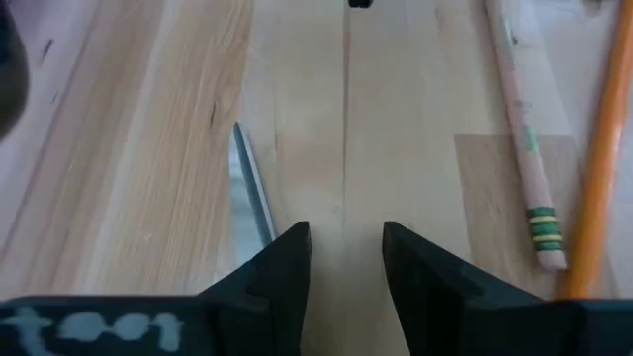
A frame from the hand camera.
From the lens, the point at (598, 115) is about 13 centimetres away.
The point at (537, 18) sits 15 centimetres from the camera.
The point at (229, 58) lies at roughly 14 centimetres from the camera.
The point at (282, 330) sits 6 centimetres from the camera.
From the viewpoint of this photo, the point at (319, 69) is 14 centimetres away.
Looking through the camera, the point at (147, 96) is about 14 centimetres away.
